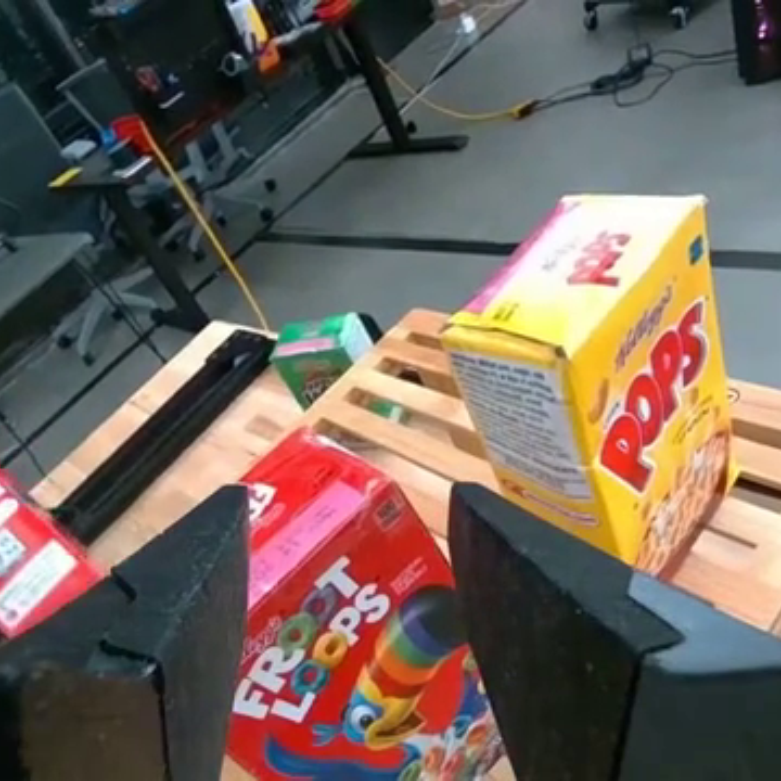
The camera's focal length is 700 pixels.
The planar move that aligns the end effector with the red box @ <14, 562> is 12.4 centimeters to the left and 11.1 centimeters down.
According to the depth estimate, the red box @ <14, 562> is 28.5 centimeters from the camera.
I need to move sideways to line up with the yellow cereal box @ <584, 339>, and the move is 6.3 centimeters to the right.
